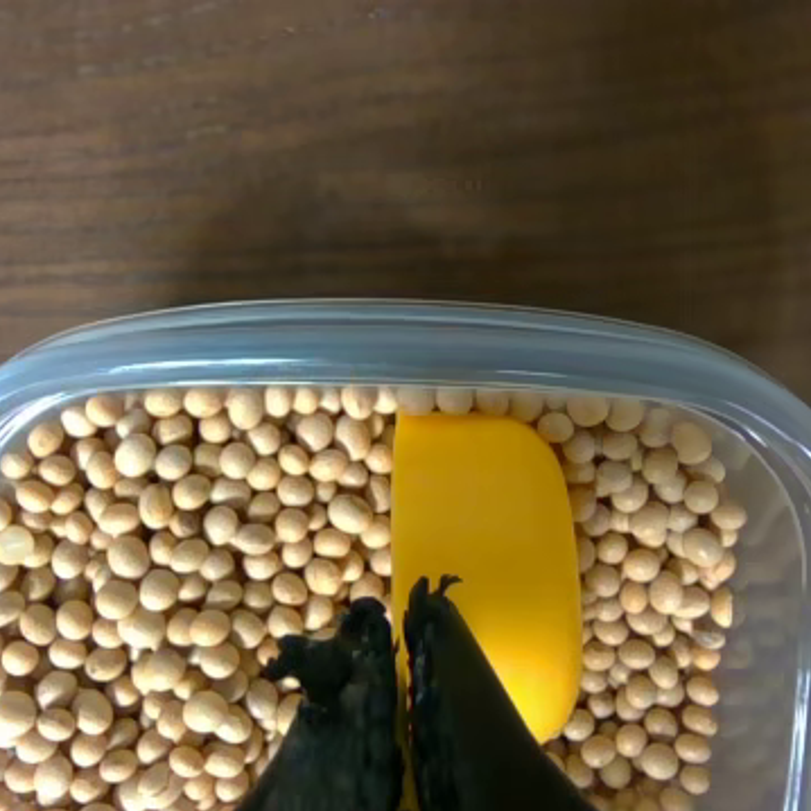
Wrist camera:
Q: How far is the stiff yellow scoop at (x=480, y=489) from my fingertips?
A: 3.5 centimeters
